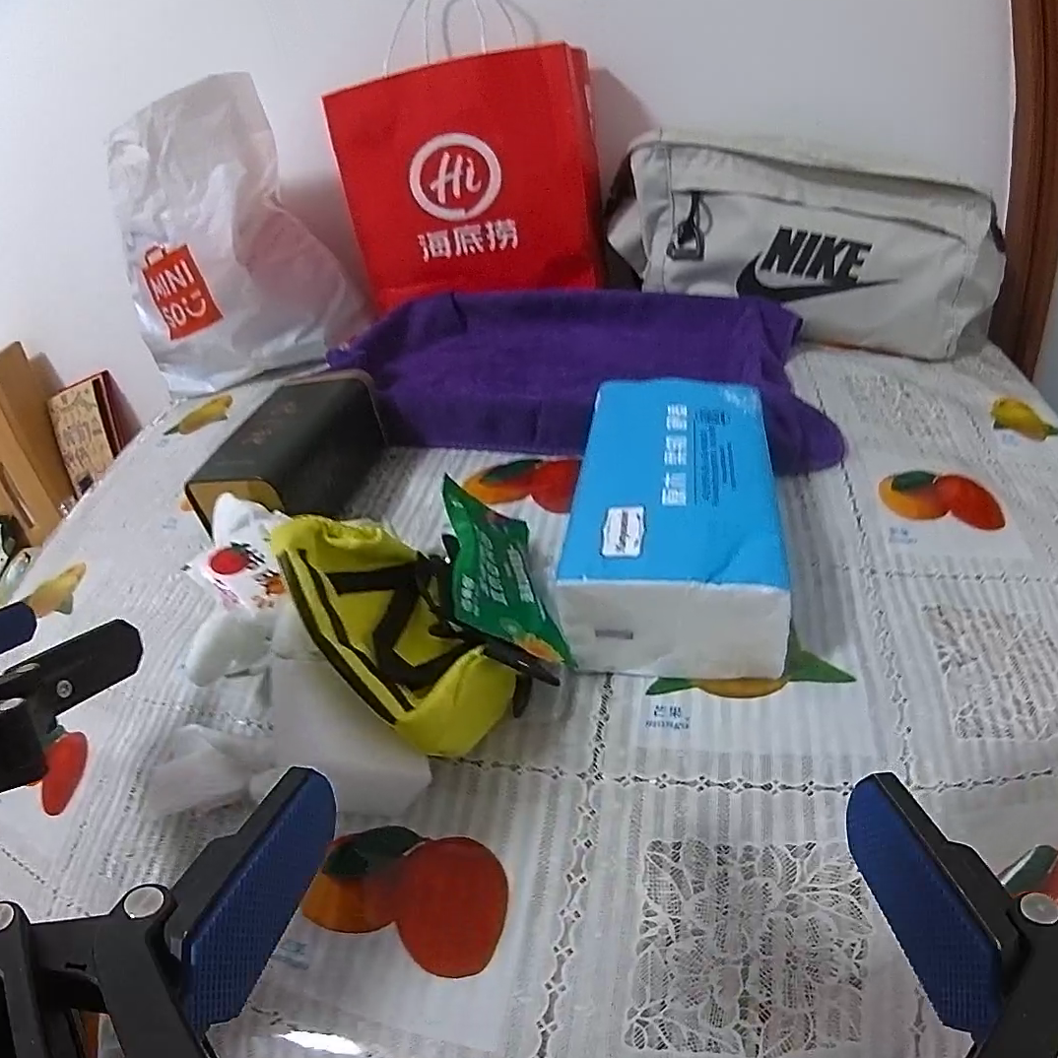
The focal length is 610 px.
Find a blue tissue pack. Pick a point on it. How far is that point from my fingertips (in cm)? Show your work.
Where the fingertips would meet: pixel (596, 768), depth ≈ 12.9 cm
Blue tissue pack: pixel (674, 581), depth ≈ 21.2 cm
Forward = object depth − fingertip depth = 21.2 − 12.9 = 8.3 cm
Right of the fingertips ≈ 2.8 cm
Down from the fingertips ≈ -4.3 cm
Distance = √(forward² + right² + down²) = √(8.3² + 2.8² + (-4.3)²) = 9.8 cm
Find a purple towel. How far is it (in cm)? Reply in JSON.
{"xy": [509, 367], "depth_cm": 46.1}
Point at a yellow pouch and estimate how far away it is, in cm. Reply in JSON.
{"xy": [367, 594], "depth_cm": 22.3}
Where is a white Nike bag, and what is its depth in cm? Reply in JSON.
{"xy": [882, 261], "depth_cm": 40.7}
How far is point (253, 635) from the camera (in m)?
0.24
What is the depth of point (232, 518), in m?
0.27
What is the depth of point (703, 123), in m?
0.47
